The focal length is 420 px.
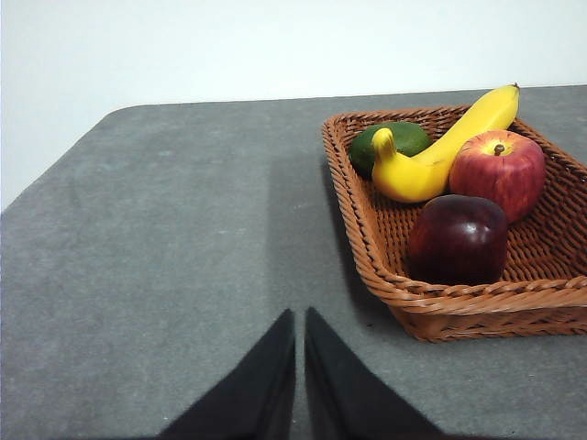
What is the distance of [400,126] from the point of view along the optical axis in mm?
411

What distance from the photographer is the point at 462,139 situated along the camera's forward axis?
374mm

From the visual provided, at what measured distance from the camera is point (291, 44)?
0.660 m

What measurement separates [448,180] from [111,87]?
1.867ft

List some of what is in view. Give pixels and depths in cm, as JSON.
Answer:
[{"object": "red apple", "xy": [498, 171], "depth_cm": 30.9}, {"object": "yellow banana", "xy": [441, 151], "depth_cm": 37.0}, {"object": "brown woven wicker basket", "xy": [386, 274], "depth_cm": 22.0}, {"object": "glossy dark maroon plum", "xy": [458, 237], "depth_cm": 25.5}, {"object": "green fruit", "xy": [411, 137], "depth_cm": 40.0}]

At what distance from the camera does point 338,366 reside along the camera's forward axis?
88 millimetres

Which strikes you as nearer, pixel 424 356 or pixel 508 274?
pixel 424 356

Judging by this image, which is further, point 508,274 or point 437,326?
point 508,274

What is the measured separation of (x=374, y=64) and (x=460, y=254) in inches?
20.10

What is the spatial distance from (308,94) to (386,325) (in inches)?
20.36

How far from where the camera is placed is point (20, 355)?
262 millimetres

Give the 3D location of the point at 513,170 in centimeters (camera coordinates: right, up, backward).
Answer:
(15.6, 3.7, -30.7)

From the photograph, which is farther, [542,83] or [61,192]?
[542,83]

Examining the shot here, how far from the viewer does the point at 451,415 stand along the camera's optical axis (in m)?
0.221

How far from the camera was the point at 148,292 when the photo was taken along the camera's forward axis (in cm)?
30.8

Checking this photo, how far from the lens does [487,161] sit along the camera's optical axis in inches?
12.41

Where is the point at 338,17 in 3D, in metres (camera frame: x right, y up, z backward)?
(0.059, 0.312, -0.644)

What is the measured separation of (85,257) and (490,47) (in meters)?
0.666
